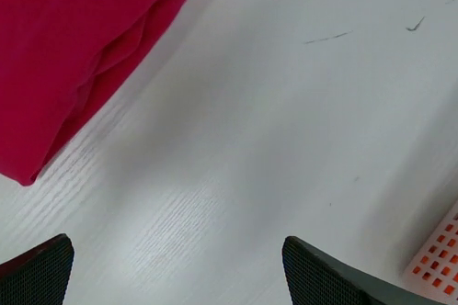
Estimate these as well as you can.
The gripper's remaining advance to be level with the white plastic lattice basket located at (447,273) is 5.0 cm.
The arm's lateral step to align the jaws with the white plastic lattice basket located at (447,273) is 20.5 cm right.
